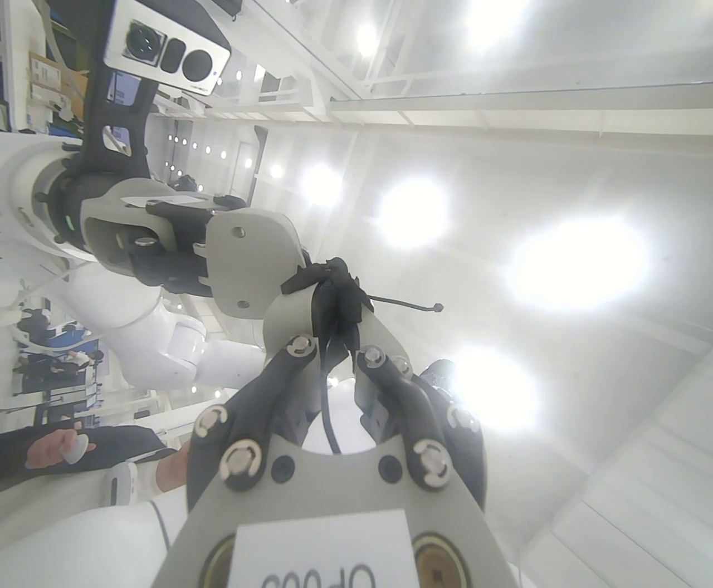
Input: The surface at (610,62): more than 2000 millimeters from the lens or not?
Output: Yes
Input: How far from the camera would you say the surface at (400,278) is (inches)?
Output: 190.1 inches or so.
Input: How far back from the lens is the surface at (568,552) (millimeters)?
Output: The depth is 4004 millimeters.
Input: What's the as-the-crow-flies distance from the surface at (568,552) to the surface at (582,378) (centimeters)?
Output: ~294.1 centimeters
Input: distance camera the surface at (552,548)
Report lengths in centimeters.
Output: 412.4 centimeters.
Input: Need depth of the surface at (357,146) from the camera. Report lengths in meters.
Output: The camera is 5.089 meters from the surface at (357,146).
